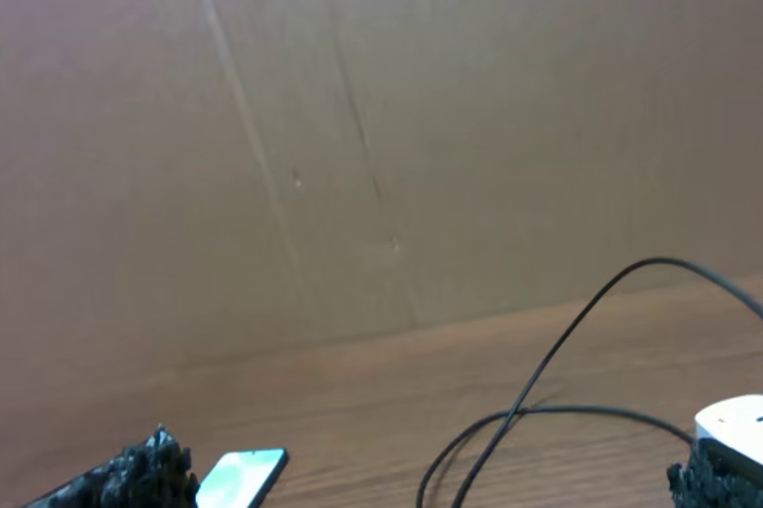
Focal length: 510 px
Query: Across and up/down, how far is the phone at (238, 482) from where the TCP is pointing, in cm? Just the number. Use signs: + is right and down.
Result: (-18.5, 28.2)
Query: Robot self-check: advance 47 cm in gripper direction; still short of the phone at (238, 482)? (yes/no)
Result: no
